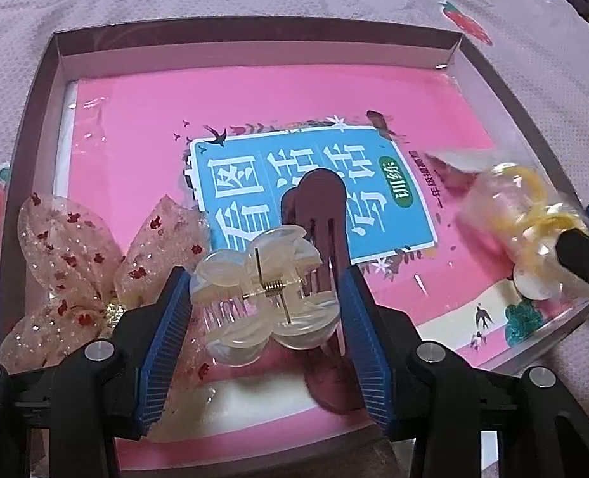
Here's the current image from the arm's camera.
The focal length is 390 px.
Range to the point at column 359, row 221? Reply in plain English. The point at column 359, row 221 sits 200 millimetres from the camera.
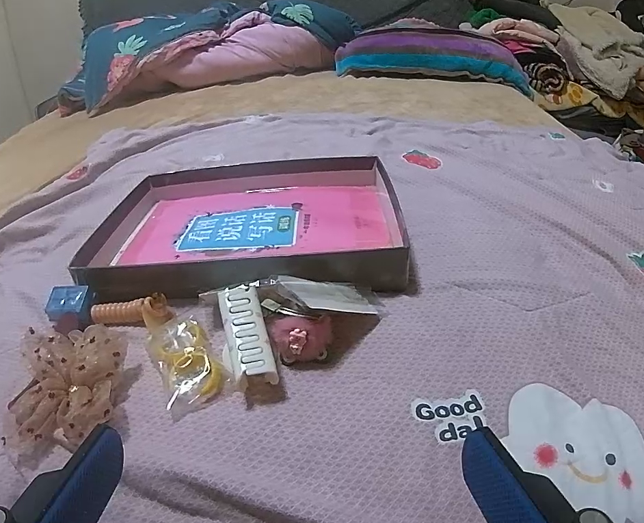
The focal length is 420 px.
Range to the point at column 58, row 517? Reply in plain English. The point at column 58, row 517 sits 62 millimetres from the camera.
